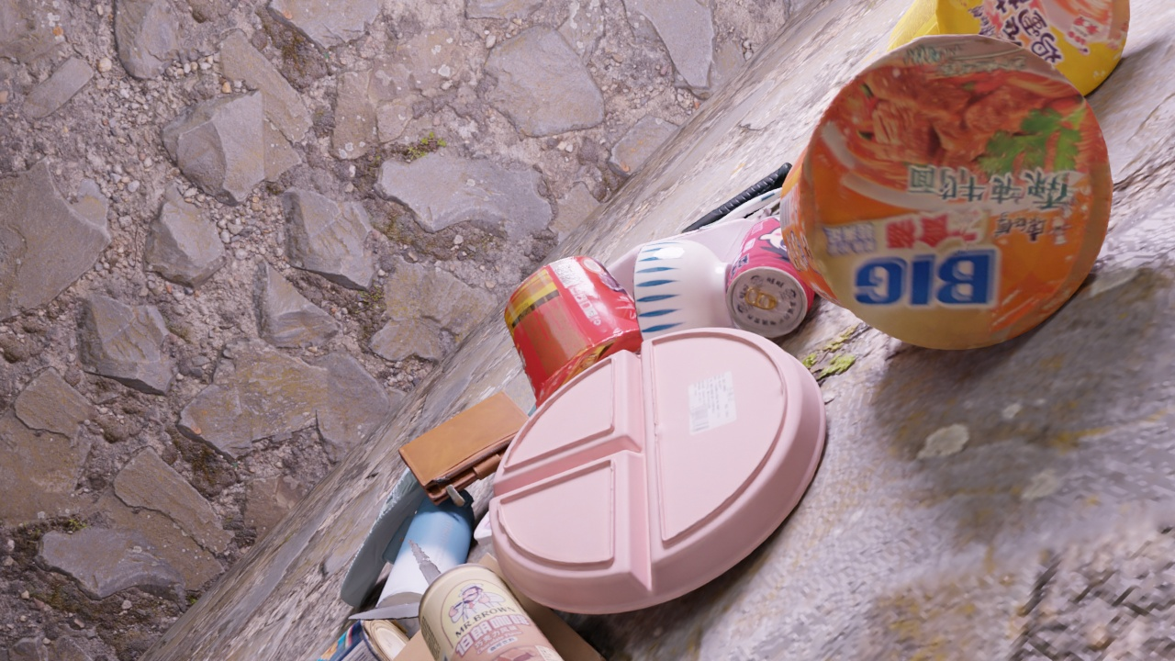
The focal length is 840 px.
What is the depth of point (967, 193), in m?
0.401
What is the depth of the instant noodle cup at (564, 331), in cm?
77.3
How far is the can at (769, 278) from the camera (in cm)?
66.1
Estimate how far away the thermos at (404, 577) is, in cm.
78.2
